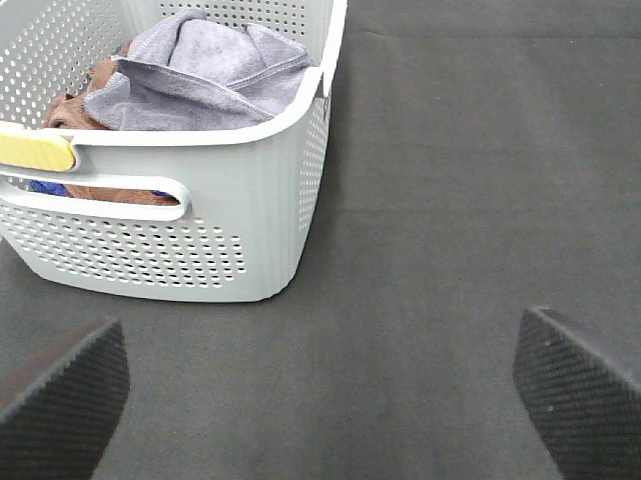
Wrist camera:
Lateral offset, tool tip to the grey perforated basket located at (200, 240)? Best guess: 7.5 centimetres to the left.
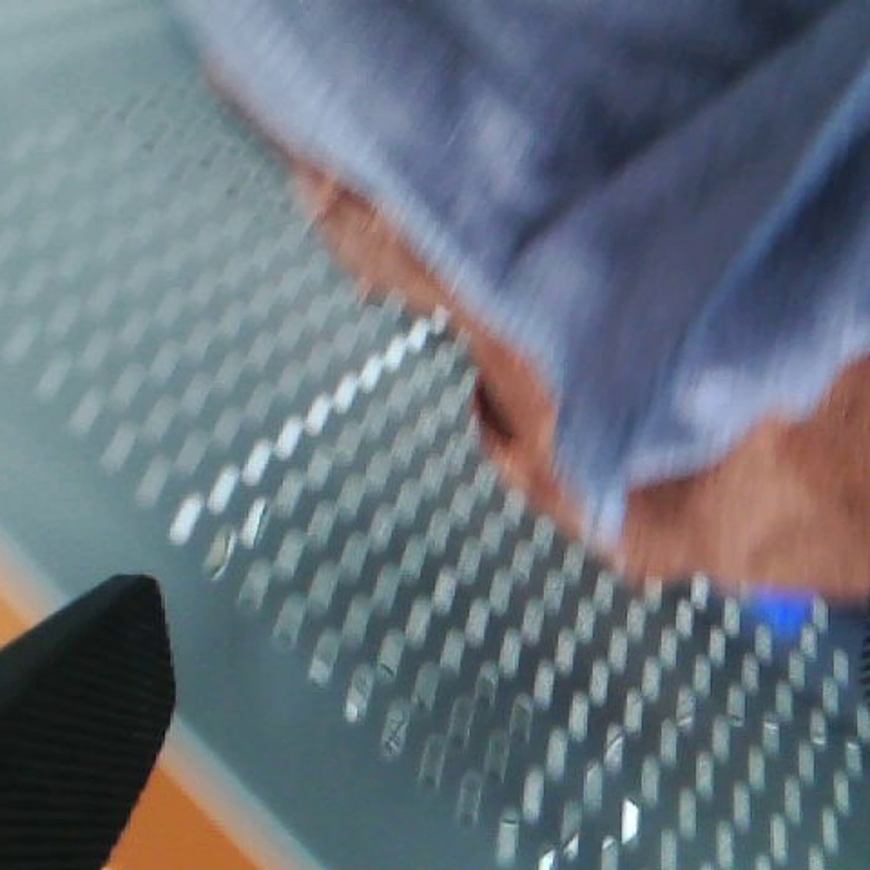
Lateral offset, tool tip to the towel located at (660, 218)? Best guess: 2.7 centimetres to the right.
